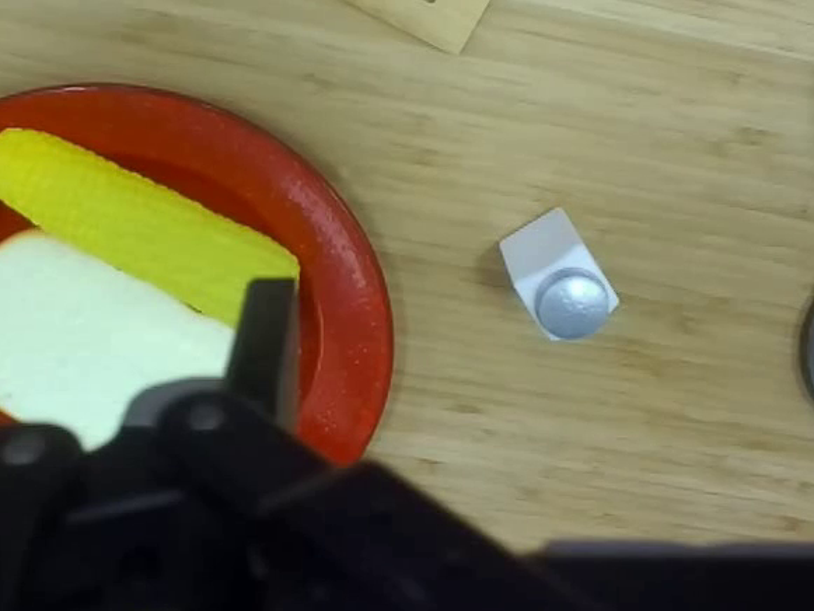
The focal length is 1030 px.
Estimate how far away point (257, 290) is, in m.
0.148
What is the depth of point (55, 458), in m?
0.106
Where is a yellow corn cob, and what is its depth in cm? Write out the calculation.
Position in the image: (90, 203)
Edges: (112, 263), (152, 183)
Span in the image = √((152 − 112)² + (263 − 183)²) = 89 px
Actual span ≈ 3.9 cm
Distance = focal length × actual span ÷ span in the image = 1030 × 3.9 ÷ 89 = 45.1 cm
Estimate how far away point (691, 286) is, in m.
0.511
